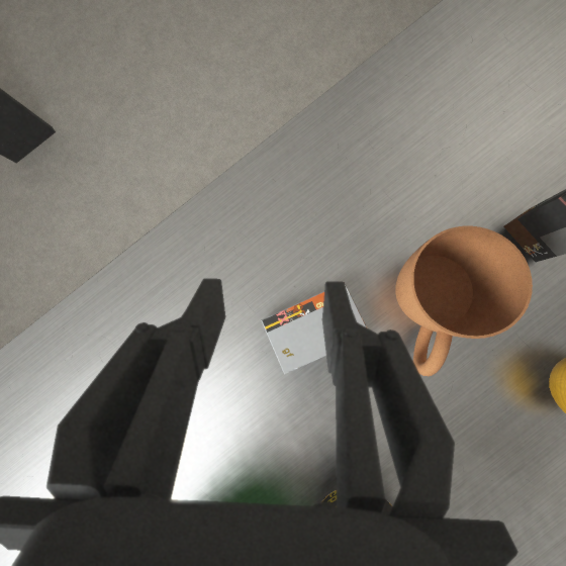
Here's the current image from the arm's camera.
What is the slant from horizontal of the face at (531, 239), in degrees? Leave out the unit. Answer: 90
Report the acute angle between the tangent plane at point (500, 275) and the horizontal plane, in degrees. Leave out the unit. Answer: 86
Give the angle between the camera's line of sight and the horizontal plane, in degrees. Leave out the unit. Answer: 80
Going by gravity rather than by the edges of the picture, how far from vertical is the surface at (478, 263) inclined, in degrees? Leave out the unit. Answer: 7
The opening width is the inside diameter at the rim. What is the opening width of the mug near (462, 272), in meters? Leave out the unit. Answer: 0.074
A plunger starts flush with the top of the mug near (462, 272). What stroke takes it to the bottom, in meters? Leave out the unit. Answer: 0.060
